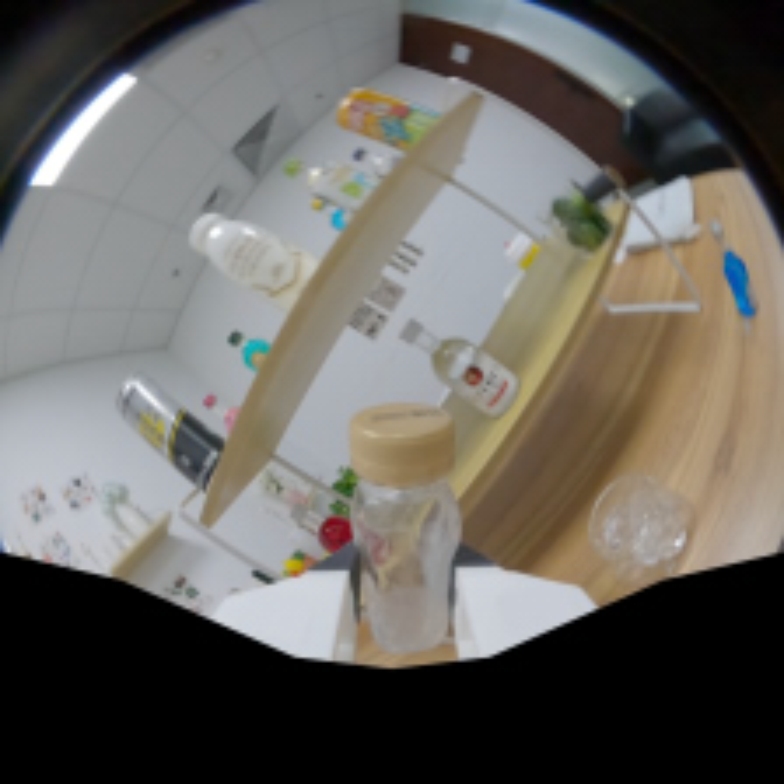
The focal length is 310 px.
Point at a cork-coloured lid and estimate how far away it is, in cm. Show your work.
Position in the image: (393, 446)
Edges: (351, 444), (453, 444)
Apparent size = 453 - 351 = 102 px
Actual size ≈ 2.9 cm
Depth = focal length · actual size / apparent size = 310 · 2.9 / 102 = 8.8 cm
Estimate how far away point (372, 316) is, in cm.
199.3
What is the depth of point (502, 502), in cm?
41.2
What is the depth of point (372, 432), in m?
0.084
